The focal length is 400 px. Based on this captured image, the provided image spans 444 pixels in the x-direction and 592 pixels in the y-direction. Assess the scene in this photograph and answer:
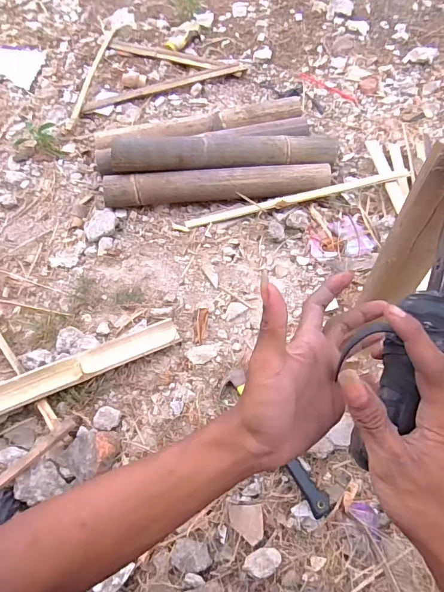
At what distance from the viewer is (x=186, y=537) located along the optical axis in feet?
2.01

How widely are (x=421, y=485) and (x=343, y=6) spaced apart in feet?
5.29

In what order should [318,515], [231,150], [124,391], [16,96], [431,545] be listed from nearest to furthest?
[431,545], [318,515], [124,391], [231,150], [16,96]

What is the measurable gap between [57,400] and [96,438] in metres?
0.12

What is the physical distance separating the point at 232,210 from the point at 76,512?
31.25 inches

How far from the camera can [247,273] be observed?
87.9 centimetres

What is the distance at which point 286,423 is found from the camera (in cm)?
27.7

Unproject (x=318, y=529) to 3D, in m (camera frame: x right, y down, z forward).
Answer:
(0.147, 0.358, 0.611)

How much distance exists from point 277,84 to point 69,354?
990 mm

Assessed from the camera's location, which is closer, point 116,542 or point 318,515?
point 116,542

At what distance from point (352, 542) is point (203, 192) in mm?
737

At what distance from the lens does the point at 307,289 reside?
2.794ft

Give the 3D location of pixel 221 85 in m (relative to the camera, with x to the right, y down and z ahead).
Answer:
(-0.003, -0.648, 1.225)

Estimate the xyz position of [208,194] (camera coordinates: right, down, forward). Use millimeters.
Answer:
(-31, -236, 929)

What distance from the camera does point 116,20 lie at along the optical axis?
1.47 metres

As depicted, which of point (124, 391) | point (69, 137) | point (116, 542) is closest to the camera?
point (116, 542)

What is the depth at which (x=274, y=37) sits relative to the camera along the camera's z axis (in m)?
1.33

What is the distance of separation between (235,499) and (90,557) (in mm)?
410

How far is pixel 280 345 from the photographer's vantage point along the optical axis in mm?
264

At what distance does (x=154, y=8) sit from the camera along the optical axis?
1.47m

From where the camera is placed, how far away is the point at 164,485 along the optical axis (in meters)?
0.28

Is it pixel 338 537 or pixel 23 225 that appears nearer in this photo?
pixel 338 537

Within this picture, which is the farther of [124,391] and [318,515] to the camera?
[124,391]
